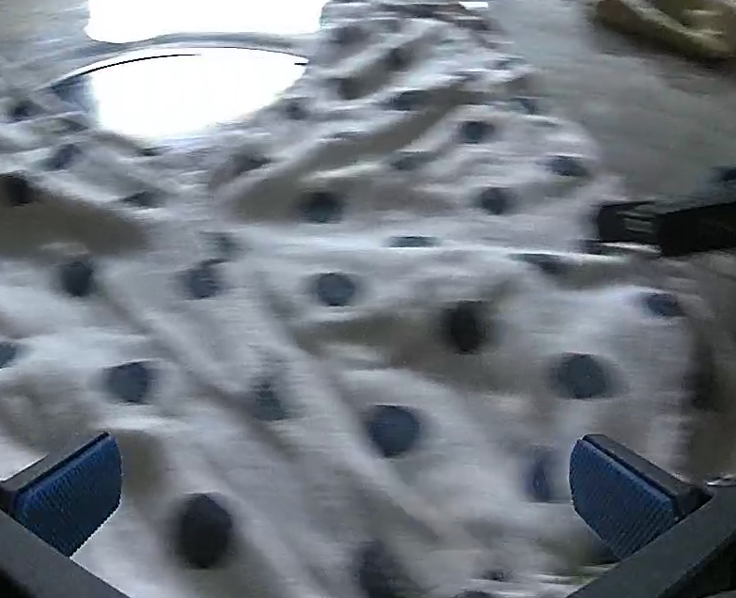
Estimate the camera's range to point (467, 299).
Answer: The depth is 9.9 in.
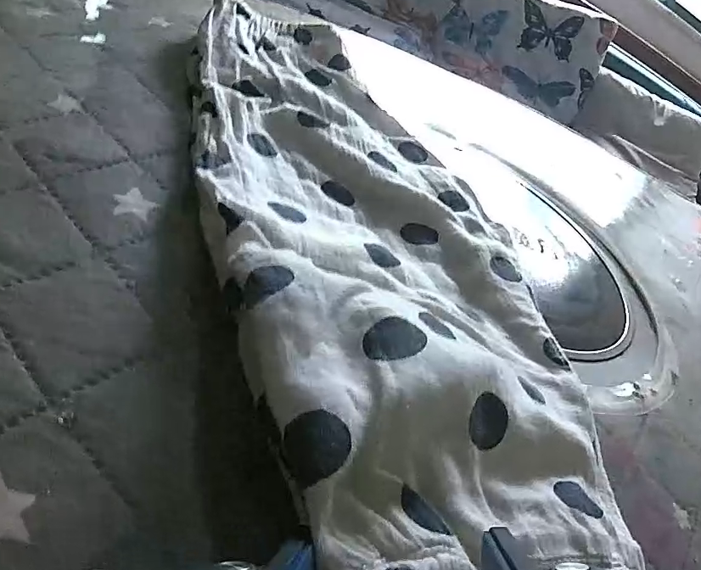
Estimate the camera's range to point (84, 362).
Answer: The depth is 7.9 in.
